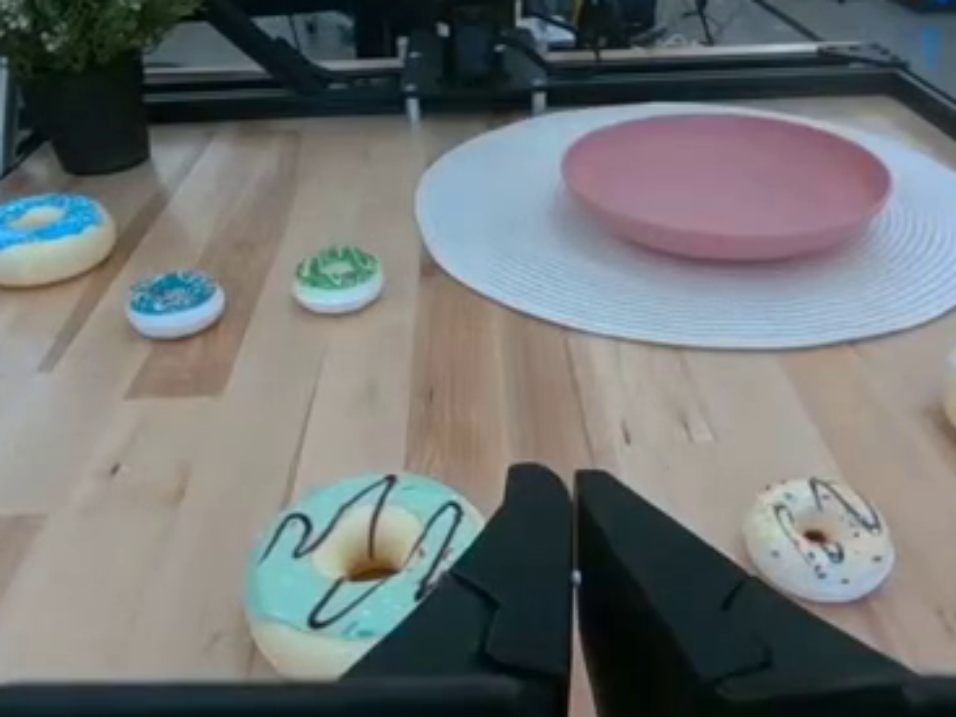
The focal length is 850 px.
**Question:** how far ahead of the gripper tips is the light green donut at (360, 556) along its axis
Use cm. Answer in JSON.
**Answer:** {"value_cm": 13.8}

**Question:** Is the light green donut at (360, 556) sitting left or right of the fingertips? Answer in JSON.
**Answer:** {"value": "left"}

